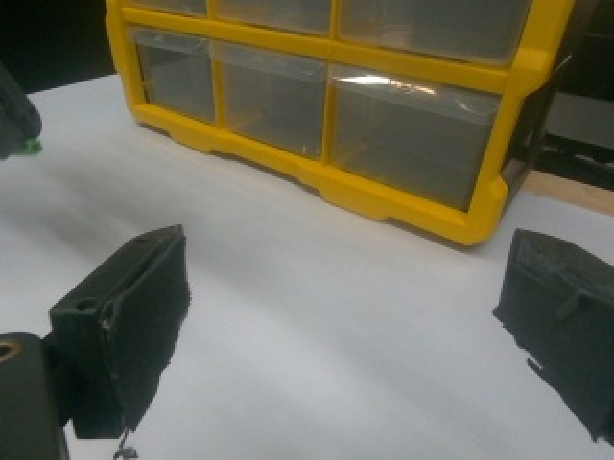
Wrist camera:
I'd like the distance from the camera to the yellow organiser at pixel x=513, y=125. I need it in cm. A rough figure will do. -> It's about 24cm away.
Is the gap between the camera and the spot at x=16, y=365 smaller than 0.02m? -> No
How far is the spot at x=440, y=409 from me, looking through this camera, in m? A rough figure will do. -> 0.19m.
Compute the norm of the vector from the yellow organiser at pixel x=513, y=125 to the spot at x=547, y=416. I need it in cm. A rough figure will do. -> About 15cm, straight-line.
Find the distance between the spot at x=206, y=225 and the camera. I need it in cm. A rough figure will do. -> That's 31cm.
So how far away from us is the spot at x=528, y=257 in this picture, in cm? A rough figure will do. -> Roughly 8cm.
